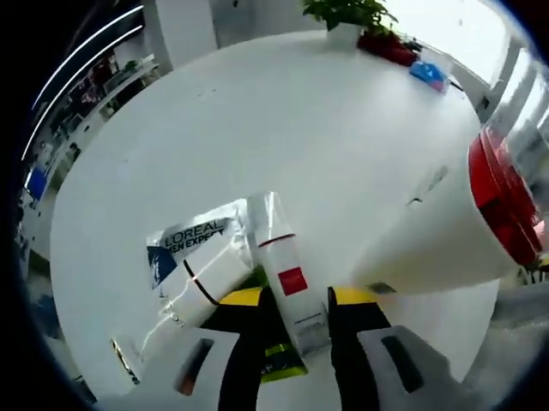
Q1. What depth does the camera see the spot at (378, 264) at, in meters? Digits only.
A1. 0.136

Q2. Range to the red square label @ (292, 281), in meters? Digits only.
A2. 0.108

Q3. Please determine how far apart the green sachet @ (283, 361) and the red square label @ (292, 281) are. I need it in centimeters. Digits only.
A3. 7.0

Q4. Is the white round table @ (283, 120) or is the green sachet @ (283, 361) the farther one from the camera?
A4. white round table

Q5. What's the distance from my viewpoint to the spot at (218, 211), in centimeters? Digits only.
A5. 16.3

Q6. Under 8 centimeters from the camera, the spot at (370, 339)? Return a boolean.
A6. True

